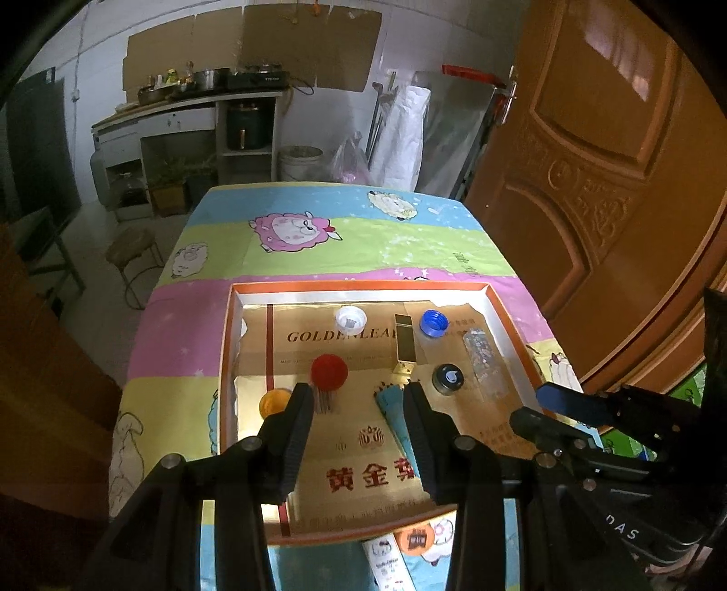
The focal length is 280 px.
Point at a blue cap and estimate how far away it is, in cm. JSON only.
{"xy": [434, 323], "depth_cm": 29.0}
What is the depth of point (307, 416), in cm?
10.6
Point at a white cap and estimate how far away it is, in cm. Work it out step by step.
Position in the image: (351, 317)
Edges: (335, 320), (366, 320)
Size in pixels = 366 - 335 = 31 px
Real size ≈ 3.1 cm
Depth = focal length × real size / size in pixels = 280 × 3.1 / 31 = 28.0 cm
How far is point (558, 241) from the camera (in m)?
0.57
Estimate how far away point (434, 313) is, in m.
0.30
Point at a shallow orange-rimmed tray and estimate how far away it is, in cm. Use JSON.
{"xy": [364, 288], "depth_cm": 29.2}
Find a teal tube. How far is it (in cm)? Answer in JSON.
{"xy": [393, 410], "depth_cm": 21.8}
